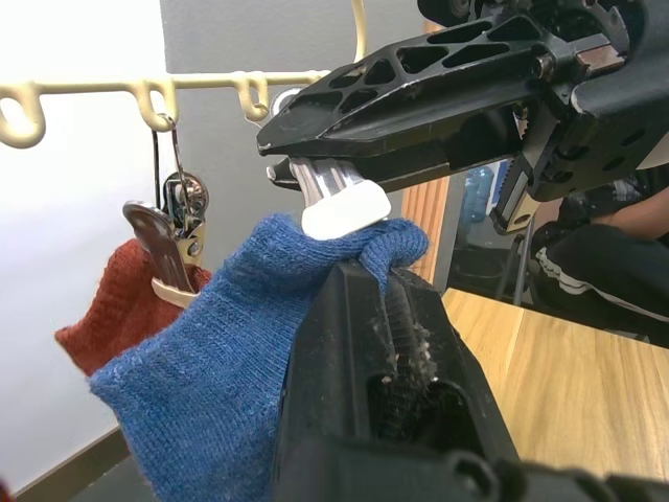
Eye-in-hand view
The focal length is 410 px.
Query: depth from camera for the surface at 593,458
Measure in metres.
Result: 0.322 metres
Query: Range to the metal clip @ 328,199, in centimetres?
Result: 10.5 centimetres
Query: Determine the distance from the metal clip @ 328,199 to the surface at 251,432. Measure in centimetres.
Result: 5.7 centimetres
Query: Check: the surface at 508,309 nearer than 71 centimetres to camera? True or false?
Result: True
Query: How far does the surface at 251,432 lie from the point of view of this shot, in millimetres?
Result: 90 millimetres
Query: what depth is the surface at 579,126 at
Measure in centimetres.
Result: 9.7 centimetres
